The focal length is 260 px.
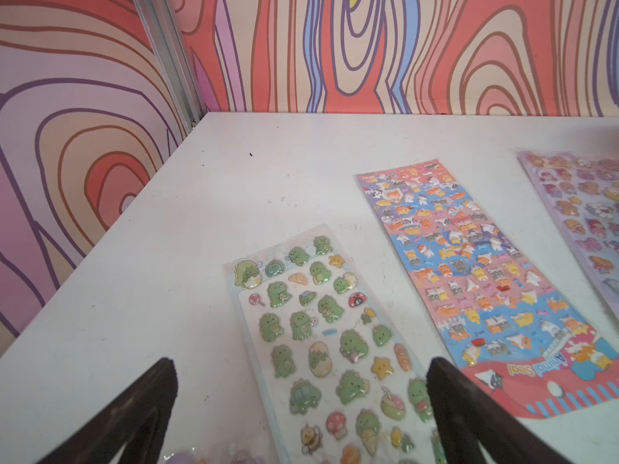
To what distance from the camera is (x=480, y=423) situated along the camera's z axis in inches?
2.81

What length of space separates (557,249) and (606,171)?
133mm

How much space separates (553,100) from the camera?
14.62 inches

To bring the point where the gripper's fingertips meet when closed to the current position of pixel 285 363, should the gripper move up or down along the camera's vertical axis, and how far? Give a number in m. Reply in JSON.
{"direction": "down", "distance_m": 0.031}

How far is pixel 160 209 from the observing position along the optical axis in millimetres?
272

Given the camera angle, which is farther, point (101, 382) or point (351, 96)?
point (351, 96)

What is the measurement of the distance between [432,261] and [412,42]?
0.297 m

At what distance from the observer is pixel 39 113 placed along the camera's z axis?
9.34 inches

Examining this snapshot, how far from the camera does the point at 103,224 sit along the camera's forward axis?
31.6 centimetres

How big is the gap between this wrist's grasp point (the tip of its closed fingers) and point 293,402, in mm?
77

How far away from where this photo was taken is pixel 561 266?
0.208m

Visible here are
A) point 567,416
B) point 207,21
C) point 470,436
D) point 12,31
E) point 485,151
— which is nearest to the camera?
point 470,436

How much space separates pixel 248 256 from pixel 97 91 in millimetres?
268

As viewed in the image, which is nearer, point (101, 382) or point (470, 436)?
point (470, 436)

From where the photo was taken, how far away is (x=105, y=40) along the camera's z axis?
29.3cm

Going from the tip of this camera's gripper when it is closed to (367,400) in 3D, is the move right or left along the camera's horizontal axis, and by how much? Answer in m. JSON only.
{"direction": "right", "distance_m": 0.038}

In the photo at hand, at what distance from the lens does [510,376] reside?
161 mm

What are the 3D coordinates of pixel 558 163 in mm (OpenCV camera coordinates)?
(263, -68, 285)

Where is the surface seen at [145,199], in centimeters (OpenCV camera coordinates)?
(-18.5, -3.4, 28.3)

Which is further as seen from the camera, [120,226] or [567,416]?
[120,226]

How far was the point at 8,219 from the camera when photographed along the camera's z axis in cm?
22.3

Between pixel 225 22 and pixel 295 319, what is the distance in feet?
1.312

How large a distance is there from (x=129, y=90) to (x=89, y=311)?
0.911 ft

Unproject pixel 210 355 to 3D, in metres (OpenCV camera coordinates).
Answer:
(-0.068, 0.079, 0.175)

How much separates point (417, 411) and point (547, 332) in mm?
103

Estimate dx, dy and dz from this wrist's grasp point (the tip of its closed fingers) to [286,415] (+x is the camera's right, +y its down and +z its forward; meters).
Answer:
(-0.010, 0.051, 0.057)

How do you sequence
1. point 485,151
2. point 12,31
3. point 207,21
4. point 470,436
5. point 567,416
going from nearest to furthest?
point 470,436 → point 567,416 → point 12,31 → point 485,151 → point 207,21
